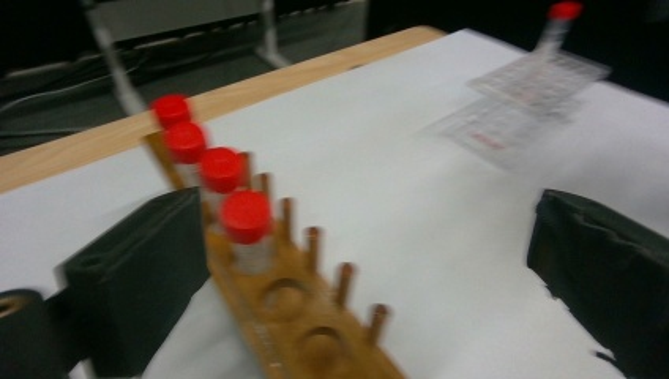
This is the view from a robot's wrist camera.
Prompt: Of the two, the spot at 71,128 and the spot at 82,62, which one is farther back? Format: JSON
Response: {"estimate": "spot at 82,62"}

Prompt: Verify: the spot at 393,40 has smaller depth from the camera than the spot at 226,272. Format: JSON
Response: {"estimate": false}

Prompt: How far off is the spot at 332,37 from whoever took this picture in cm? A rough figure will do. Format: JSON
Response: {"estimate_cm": 214}

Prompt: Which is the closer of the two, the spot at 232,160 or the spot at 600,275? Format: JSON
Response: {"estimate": "spot at 600,275"}

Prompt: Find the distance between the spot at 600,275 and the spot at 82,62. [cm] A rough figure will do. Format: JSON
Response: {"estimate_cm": 225}

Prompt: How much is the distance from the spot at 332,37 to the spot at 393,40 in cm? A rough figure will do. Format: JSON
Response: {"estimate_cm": 163}

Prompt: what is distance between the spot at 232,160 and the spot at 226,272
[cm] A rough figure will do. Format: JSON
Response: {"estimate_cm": 6}

